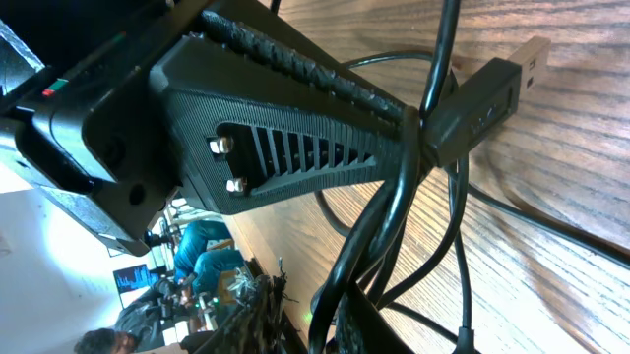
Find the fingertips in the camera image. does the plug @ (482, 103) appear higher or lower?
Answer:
The plug @ (482, 103) is higher in the camera image.
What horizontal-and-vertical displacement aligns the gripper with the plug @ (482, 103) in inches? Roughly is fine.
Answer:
Jog 2 in to the right and 2 in up.
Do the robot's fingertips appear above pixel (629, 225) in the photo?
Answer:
No.
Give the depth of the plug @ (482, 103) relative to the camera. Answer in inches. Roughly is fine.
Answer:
Estimated at 4 in.
